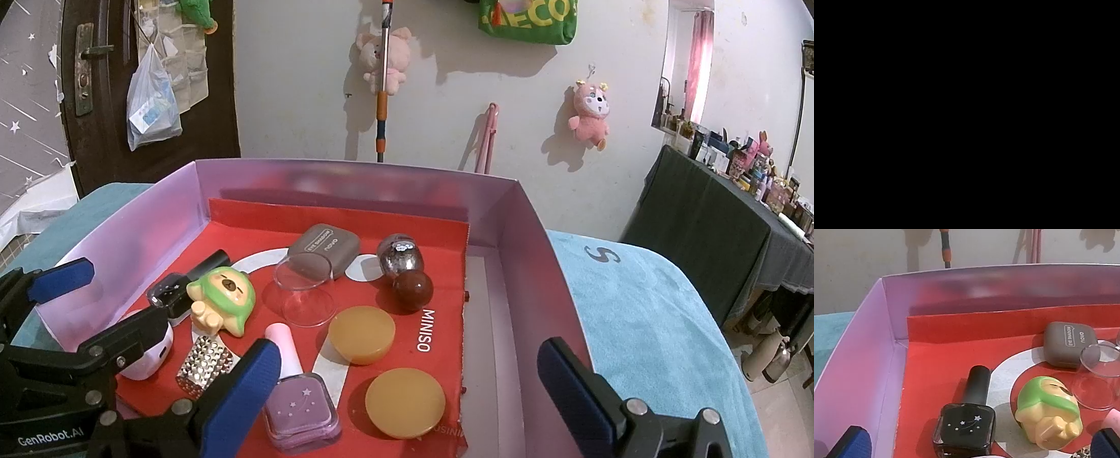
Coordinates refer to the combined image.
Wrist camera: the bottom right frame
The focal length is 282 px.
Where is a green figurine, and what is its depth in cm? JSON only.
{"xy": [1047, 409], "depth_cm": 15.1}
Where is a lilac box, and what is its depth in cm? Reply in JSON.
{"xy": [891, 317], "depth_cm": 25.0}
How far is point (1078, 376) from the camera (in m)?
0.20
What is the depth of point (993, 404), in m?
0.20
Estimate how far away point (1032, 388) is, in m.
0.16
